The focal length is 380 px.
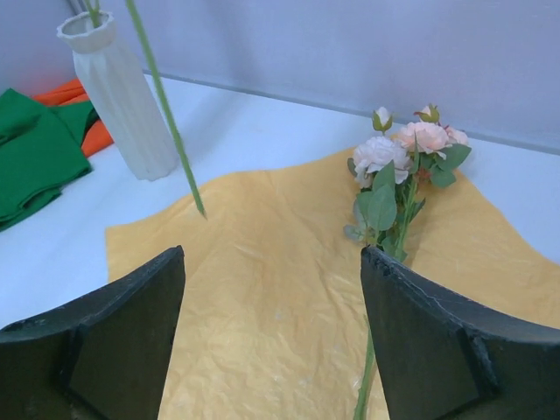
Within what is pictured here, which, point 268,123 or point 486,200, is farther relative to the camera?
point 268,123

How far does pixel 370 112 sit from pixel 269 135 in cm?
18.5

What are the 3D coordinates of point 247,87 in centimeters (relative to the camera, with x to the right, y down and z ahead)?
(-6.7, -24.9, 76.6)

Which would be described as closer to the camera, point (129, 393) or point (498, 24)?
point (129, 393)

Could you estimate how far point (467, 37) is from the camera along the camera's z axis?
518 millimetres

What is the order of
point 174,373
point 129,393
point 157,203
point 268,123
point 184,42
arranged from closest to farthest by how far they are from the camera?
1. point 129,393
2. point 174,373
3. point 157,203
4. point 268,123
5. point 184,42

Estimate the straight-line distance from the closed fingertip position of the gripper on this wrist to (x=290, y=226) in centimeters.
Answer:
36.9

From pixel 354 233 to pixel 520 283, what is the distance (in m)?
0.192

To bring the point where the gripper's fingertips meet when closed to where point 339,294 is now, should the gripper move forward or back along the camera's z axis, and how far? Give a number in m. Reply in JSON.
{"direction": "forward", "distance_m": 0.298}

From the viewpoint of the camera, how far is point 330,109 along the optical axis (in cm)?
67.1

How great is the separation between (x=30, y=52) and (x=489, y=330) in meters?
0.926

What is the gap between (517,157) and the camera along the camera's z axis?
556 mm

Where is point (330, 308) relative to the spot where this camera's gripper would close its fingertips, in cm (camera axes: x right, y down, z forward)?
(6.2, 9.7, 28.9)

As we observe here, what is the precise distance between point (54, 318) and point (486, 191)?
557mm

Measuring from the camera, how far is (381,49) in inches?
23.05

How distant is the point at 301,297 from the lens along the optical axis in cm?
45.1

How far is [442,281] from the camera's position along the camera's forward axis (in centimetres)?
44.3

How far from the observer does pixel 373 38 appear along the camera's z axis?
1.900 ft

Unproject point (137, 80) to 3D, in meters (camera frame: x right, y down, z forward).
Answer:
(-0.191, -0.173, 0.503)

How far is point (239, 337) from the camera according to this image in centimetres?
42.4

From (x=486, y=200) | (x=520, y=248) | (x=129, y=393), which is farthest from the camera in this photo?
(x=486, y=200)

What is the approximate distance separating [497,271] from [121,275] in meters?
0.471

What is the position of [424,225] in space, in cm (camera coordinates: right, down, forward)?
(18.9, 2.0, 49.6)

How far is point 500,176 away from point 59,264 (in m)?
0.635

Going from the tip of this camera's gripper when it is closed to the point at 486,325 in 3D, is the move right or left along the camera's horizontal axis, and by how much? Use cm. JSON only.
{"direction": "right", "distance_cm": 4.4}

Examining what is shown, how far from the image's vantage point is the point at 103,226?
56.1 cm

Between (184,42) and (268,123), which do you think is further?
(184,42)
